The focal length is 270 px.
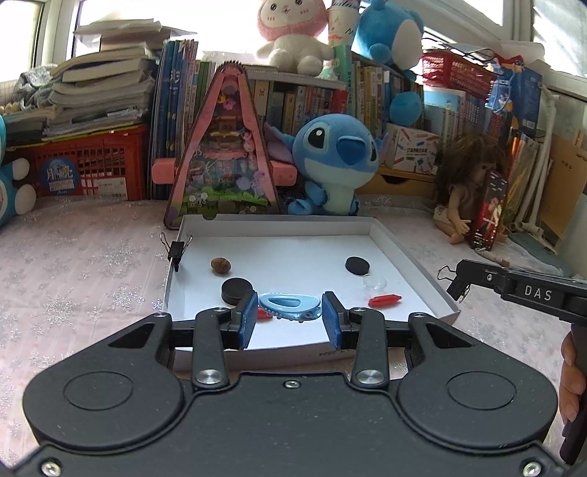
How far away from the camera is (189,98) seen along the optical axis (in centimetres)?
40.1

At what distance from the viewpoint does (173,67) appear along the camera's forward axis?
35.8 cm

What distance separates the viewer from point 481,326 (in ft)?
0.920

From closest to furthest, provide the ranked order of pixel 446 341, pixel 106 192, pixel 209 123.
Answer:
1. pixel 446 341
2. pixel 209 123
3. pixel 106 192

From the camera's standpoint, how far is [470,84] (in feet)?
1.691

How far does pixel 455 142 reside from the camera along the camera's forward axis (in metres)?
0.474

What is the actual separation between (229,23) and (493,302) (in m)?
0.773

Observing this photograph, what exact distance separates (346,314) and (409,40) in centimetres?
63.3

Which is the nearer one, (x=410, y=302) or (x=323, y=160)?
(x=410, y=302)

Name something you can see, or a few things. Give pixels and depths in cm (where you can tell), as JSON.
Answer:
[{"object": "brown nut", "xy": [221, 265], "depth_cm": 30.5}, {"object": "blue plush toy", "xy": [338, 161], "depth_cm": 39.4}, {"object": "small clear cup", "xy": [375, 283]}, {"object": "light-blue hair clip", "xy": [290, 307], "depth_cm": 15.0}, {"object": "white tray", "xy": [318, 260], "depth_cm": 36.7}]

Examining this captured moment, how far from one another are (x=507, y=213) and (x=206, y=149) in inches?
31.85

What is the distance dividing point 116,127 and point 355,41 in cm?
51.7

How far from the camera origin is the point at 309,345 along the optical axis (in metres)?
0.201

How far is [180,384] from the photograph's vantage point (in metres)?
0.054

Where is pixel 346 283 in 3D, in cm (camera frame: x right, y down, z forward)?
(6.8, 6.5, 32.9)

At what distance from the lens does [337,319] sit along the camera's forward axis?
10.4 cm

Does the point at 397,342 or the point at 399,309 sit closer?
the point at 397,342

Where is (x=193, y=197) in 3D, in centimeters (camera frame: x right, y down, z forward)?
(-14.2, -4.9, 37.8)
